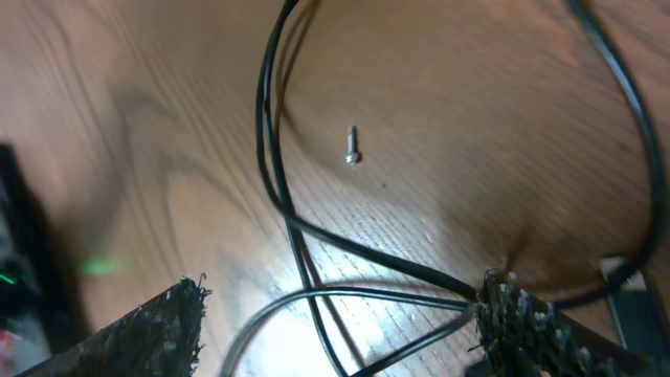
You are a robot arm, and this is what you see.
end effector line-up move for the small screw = 0.011 m to the right, then 0.004 m up.
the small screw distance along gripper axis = 0.115 m.
